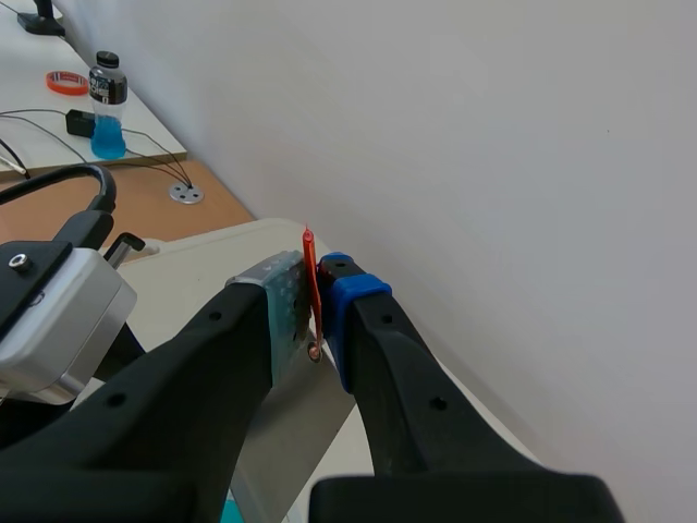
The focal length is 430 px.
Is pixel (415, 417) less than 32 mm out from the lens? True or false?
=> False.
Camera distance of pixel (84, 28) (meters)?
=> Roughly 1.303 m.
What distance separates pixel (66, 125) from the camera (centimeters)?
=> Roughly 94.6 cm.
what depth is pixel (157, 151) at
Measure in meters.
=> Roughly 1.021 m.
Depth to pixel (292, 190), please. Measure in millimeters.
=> Roughly 863 mm.
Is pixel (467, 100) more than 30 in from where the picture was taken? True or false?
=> False.
